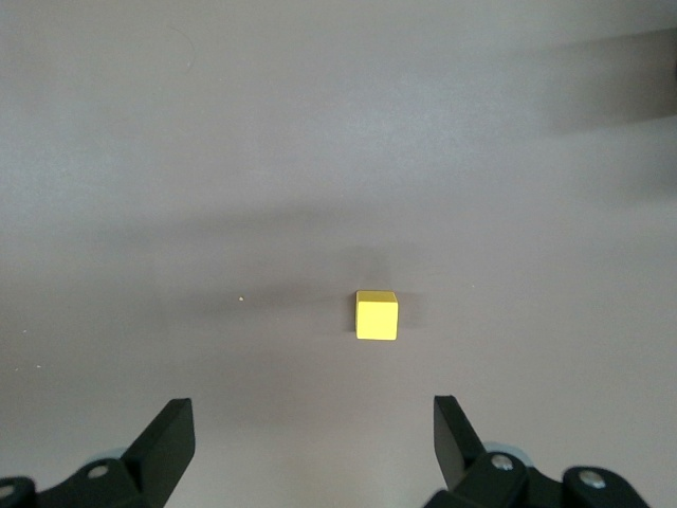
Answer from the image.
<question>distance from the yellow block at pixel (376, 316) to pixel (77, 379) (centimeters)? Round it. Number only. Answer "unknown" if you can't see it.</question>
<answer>44</answer>
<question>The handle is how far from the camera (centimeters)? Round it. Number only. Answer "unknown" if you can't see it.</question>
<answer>unknown</answer>
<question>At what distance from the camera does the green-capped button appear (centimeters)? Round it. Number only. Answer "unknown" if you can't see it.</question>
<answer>unknown</answer>
